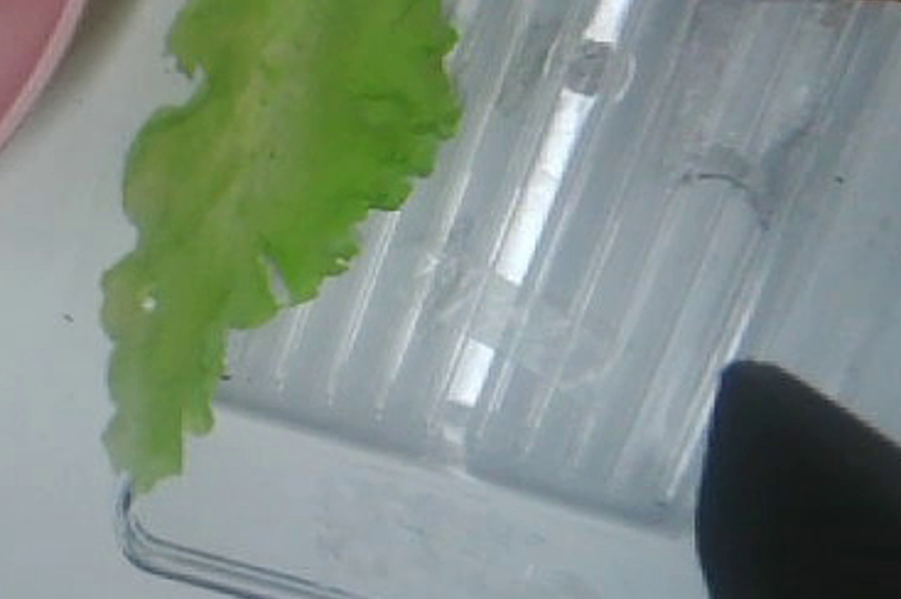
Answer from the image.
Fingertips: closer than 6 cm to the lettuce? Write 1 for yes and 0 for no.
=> 0
